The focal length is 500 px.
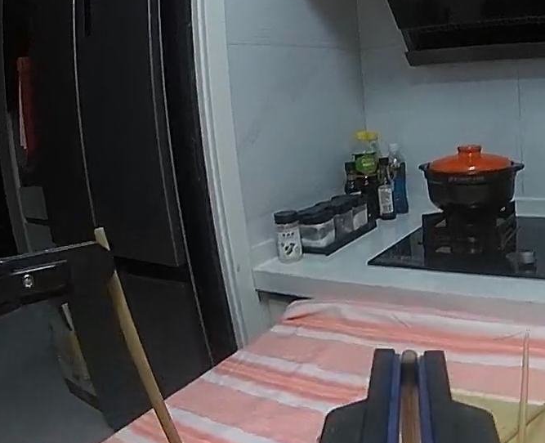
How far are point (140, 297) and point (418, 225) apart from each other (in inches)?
31.79

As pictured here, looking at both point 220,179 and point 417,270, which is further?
point 220,179

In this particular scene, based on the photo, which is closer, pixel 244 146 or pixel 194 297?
pixel 244 146

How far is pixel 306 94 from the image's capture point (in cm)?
128.1

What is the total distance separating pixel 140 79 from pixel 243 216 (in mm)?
432

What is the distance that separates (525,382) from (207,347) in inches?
32.77

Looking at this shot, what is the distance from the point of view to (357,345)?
83.2cm

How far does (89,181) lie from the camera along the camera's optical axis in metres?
1.47

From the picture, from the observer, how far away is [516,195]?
50.40 inches

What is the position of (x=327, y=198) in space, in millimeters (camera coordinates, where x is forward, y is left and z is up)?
(1365, -149, 63)

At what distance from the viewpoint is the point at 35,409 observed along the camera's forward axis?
2207 millimetres

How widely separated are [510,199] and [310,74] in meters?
0.61

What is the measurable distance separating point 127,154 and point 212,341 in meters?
0.52

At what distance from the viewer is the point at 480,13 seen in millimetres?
1078

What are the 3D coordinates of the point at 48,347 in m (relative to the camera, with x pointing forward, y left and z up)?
(2.856, 1.438, -0.750)

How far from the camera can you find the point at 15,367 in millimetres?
2652

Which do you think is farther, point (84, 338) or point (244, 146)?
point (84, 338)

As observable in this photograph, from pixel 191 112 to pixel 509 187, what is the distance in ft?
2.39

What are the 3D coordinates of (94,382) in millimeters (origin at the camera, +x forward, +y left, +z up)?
(1899, 759, -635)

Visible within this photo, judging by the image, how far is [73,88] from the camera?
1.43m

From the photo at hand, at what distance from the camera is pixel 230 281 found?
1.13 metres

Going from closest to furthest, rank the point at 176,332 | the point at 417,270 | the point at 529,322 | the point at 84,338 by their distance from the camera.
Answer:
the point at 529,322 → the point at 417,270 → the point at 176,332 → the point at 84,338

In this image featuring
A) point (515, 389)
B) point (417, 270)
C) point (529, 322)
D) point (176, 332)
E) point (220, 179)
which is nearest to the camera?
point (515, 389)
